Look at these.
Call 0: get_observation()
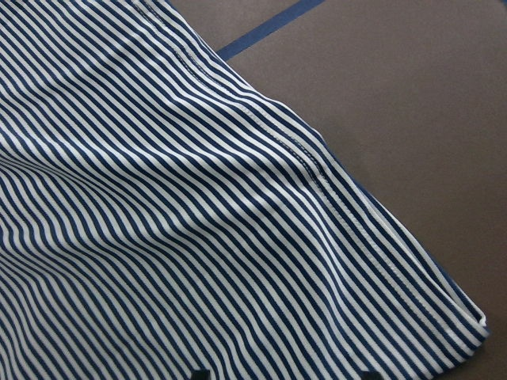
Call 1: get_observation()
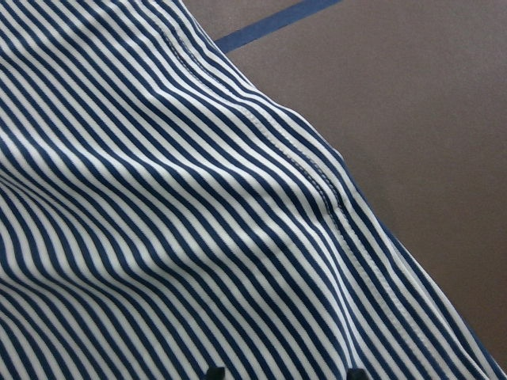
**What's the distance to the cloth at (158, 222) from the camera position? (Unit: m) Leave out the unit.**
0.18

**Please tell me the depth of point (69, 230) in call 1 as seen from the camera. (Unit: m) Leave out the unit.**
0.18

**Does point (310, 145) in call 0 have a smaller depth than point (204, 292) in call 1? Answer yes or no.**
no

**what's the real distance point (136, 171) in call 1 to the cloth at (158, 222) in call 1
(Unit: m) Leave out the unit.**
0.03

